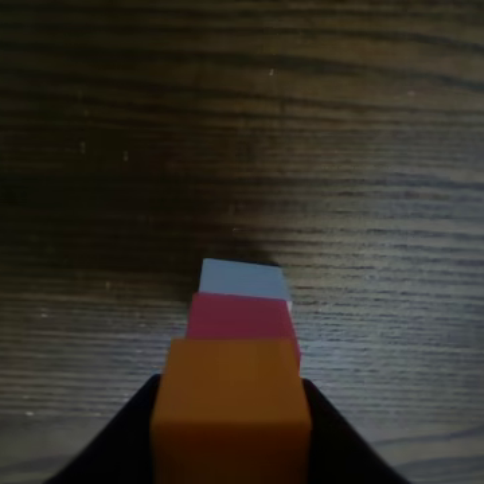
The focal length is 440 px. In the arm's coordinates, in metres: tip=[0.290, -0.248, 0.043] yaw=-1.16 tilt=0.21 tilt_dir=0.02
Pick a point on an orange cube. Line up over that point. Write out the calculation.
Orange cube: at (229, 413)
Going straight down, the gripper lands at: (226, 404)
Offset right in the image: about 0.000 m
Offset up in the image: about 0.013 m, after correcting for the viewing angle (in raw pixels, the point is below the landing spot)
Image right, in the arm's axes = (cos(yaw), sin(yaw)) = (cos(-1.16), sin(-1.16)) = (0.399, -0.917)
Image up, in the arm's axes = (-sin(yaw), cos(yaw)) = (0.917, 0.399)
Move = offset right * image right + offset up * image up = 0.000 * (0.399, -0.917) + 0.013 * (0.917, 0.399) = (0.012, 0.005) m
Target = tip + move = (0.290, -0.248) + (0.012, 0.005) = (0.302, -0.243) m
Length of the move = sqrt(0.012^2 + 0.005^2) = 0.013 m
Lined up to begin with (within 0.02 m)? 0.013 < 0.02, so yes
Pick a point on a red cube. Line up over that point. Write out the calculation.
Red cube: at (242, 319)
Going straight down, the gripper lands at: (226, 404)
Offset right in the image: about 0.004 m
Offset up in the image: about 0.014 m
Image right, in the arm's axes = (cos(yaw), sin(yaw)) = (cos(-1.16), sin(-1.16)) = (0.399, -0.917)
Image up, in the arm's axes = (-sin(yaw), cos(yaw)) = (0.917, 0.399)
Move = offset right * image right + offset up * image up = 0.004 * (0.399, -0.917) + 0.014 * (0.917, 0.399) = (0.014, 0.002) m
Target = tip + move = (0.290, -0.248) + (0.014, 0.002) = (0.304, -0.246) m
Length of the move = sqrt(0.014^2 + 0.002^2) = 0.014 m
Lined up to begin with (within 0.02 m)? 0.014 < 0.02, so yes
